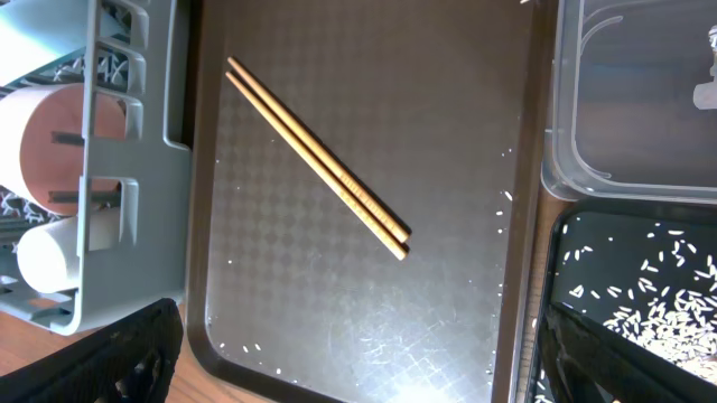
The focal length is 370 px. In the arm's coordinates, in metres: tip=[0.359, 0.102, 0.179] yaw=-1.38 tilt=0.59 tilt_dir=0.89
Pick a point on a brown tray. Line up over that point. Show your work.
Brown tray: at (325, 320)
Where the gripper would land: (456, 251)
Error right in the image ≈ -0.110 m
Error up in the image ≈ -0.066 m
Image right, in the arm's axes = (cos(yaw), sin(yaw)) = (cos(-1.38), sin(-1.38)) = (0.190, -0.982)
Image up, in the arm's axes = (-sin(yaw), cos(yaw)) = (0.982, 0.190)
Move = error right · image right + error up · image up = -0.110 · (0.190, -0.982) + (-0.066) · (0.982, 0.190) = (-0.086, 0.095) m
New position = tip + move = (0.359, 0.102) + (-0.086, 0.095) = (0.273, 0.197) m
Length of the move = √((-0.086)² + 0.095²) = 0.128 m
Lined up already (within 0.02 m)? 0.128 ≥ 0.02, so no
